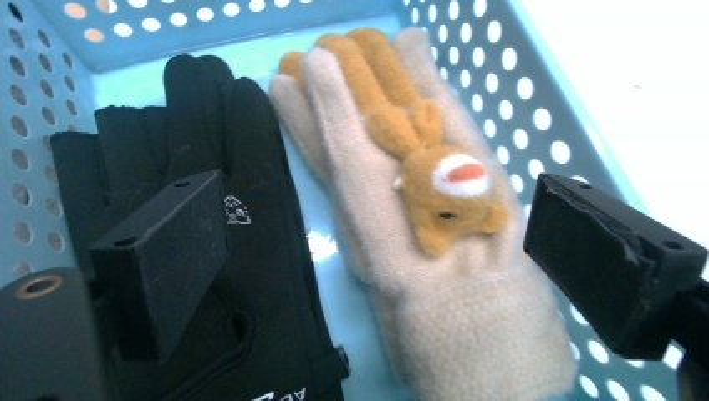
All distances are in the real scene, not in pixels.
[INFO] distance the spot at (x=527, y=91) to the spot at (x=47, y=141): 20.6cm
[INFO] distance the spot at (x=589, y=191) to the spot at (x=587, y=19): 24.1cm
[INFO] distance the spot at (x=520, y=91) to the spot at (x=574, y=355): 11.3cm
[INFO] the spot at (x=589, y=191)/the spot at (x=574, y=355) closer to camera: the spot at (x=589, y=191)
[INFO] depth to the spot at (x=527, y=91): 14.6cm
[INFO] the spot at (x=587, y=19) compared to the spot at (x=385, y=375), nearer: the spot at (x=385, y=375)
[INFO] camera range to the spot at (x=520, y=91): 14.9cm
